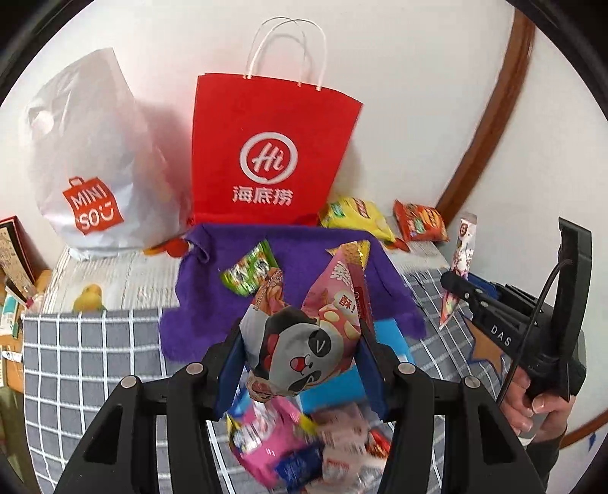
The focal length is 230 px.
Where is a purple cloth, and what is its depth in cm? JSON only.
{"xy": [208, 311], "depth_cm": 27.2}
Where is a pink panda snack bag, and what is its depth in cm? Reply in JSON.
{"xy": [294, 349], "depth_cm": 9.0}
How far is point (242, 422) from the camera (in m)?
0.168
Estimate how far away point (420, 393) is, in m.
0.060
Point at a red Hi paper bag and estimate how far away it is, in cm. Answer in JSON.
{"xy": [269, 141], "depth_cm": 29.1}
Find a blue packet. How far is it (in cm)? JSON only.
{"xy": [303, 465], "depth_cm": 15.5}
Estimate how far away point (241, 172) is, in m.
0.319
